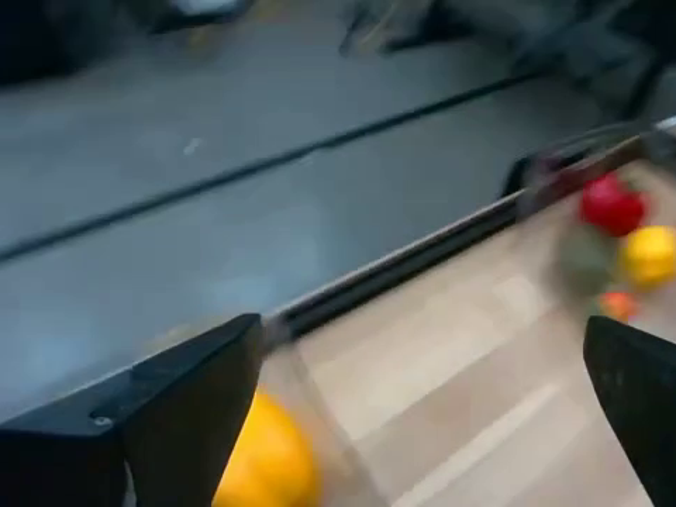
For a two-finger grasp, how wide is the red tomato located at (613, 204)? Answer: ~65 millimetres
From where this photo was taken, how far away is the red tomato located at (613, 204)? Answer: ~454 millimetres
